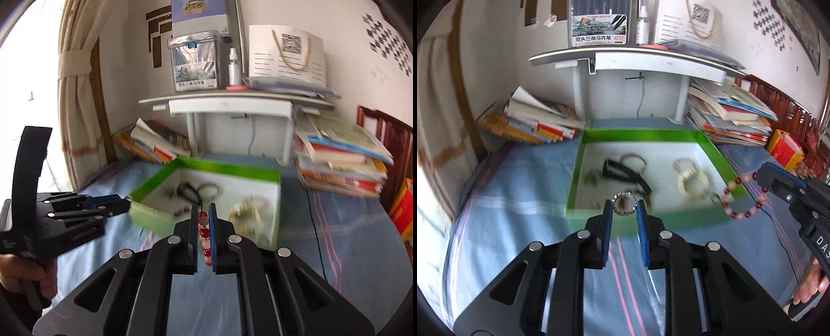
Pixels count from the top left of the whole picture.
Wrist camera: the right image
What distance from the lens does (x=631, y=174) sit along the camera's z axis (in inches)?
12.23

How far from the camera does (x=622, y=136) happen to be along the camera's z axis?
1.112ft

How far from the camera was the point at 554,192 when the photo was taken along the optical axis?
285 millimetres

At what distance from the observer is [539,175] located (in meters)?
0.312

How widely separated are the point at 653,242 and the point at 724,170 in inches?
10.29

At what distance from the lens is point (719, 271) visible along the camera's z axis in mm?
46

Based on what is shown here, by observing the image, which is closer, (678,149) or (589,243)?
(589,243)

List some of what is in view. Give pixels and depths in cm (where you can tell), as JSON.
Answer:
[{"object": "pale chunky bracelet", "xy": [692, 180]}, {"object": "small beaded ring bracelet", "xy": [623, 205]}, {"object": "black strap", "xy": [626, 172], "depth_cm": 31.0}, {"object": "blue striped cloth", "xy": [515, 196], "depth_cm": 26.4}, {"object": "white desk shelf", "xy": [636, 59], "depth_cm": 20.3}, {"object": "green box", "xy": [588, 213]}]

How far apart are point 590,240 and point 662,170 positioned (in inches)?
11.01

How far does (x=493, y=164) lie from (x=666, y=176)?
17.78 inches

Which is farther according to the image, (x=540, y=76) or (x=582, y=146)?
(x=540, y=76)

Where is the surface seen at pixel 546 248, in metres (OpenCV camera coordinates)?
(-0.041, 0.045, 0.069)

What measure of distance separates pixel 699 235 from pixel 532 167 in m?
0.373

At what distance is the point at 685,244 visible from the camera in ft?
0.223

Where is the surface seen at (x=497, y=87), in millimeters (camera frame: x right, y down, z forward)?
(-430, -260, 367)

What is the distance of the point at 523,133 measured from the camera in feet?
1.208

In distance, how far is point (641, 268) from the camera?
0.187 meters

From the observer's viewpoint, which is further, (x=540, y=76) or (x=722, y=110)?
(x=540, y=76)
